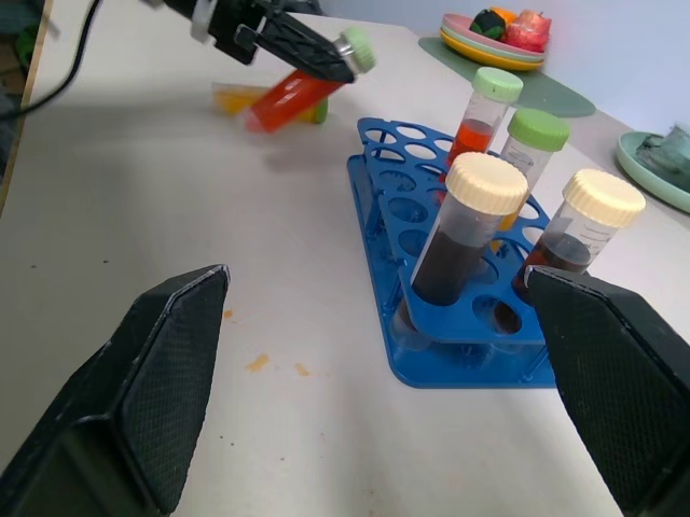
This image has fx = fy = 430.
Looking at the surface at 177,374 and the surface at 520,126, the one further back is the surface at 520,126.
From the viewpoint of this photo, the surface at 658,177 is 0.48 meters away.
From the viewpoint of this photo, the surface at 315,417 is 0.21 meters away.
Going straight from the surface at 160,211 to the surface at 638,434 covers 0.30 meters.
Along the camera's viewing axis, the surface at 638,434 is 0.06 meters out.
distance from the surface at 520,126 to the surface at 535,168 is roughly 0.03 meters
The range from the camera to the surface at 535,168 is 0.27 meters.
Measured in 3D, the distance from the surface at 658,177 to the surface at 315,417 is 0.49 meters.
